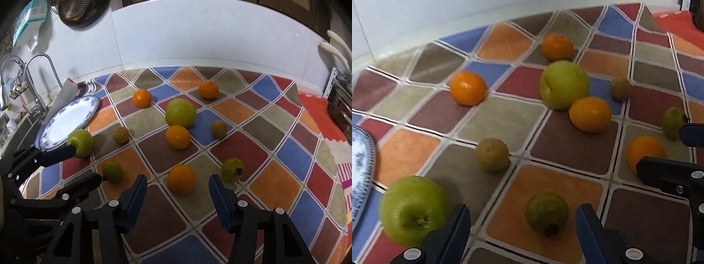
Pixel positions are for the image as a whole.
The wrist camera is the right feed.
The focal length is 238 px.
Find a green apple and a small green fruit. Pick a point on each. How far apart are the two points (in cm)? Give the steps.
Green apple: at (413, 209), depth: about 13.1 cm
Small green fruit: at (547, 213), depth: about 14.1 cm
Difference across the image: about 8.1 cm
Depth difference = 14.1 - 13.1 = 1.0 cm
Distance = sqrt(difference across the image^2 + depth difference^2) = sqrt(8.1^2 + 1.0^2) = 8.2 cm
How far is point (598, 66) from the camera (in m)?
0.299
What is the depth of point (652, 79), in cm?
27.4
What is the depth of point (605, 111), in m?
0.200
